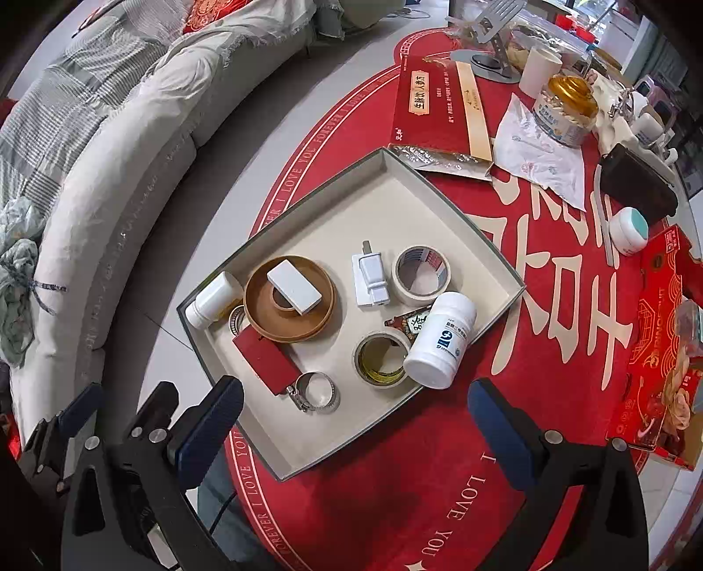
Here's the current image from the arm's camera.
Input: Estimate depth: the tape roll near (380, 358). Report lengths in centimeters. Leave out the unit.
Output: 23.7
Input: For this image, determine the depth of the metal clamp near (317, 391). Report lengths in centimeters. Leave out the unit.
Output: 23.7
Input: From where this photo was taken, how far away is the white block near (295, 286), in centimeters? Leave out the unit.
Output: 22.4
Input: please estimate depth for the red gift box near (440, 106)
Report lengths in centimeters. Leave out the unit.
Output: 28.0
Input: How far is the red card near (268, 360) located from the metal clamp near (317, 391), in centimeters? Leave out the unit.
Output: 5.2
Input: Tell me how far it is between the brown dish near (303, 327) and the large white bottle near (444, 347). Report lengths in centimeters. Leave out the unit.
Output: 11.8
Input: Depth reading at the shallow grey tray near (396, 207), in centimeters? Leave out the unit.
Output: 27.3
